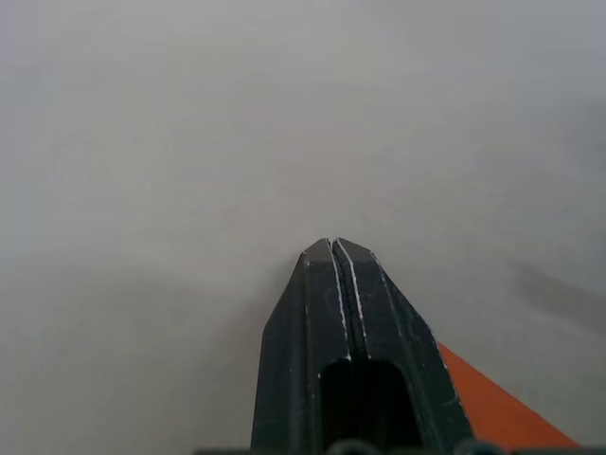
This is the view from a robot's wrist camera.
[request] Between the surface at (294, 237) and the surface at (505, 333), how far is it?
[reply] 0.060 m
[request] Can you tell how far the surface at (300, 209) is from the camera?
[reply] 0.113 m
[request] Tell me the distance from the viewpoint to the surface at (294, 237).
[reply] 0.107 m
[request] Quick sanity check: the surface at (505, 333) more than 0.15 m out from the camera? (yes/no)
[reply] no
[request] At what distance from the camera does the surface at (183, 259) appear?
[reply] 0.101 m
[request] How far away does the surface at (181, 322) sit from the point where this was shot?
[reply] 0.091 m
